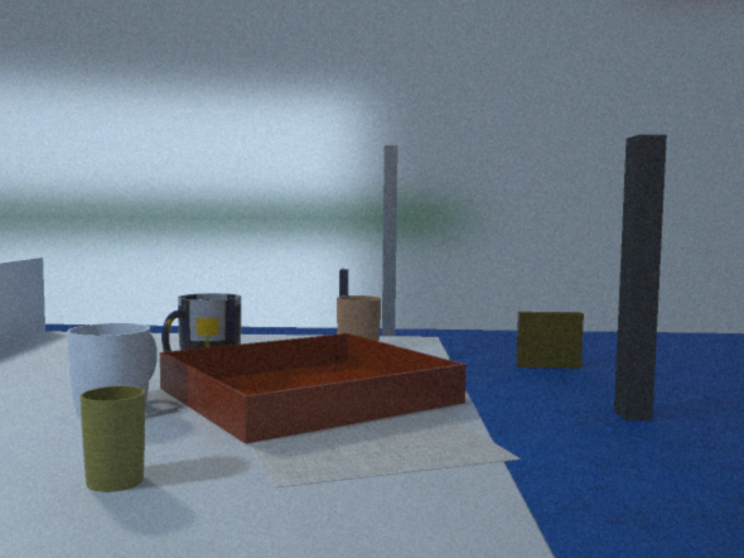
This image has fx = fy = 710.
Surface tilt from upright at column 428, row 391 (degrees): 0 degrees
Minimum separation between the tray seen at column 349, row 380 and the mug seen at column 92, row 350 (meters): 0.011 metres
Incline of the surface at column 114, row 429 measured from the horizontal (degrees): 89 degrees
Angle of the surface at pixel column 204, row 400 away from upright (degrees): 0 degrees
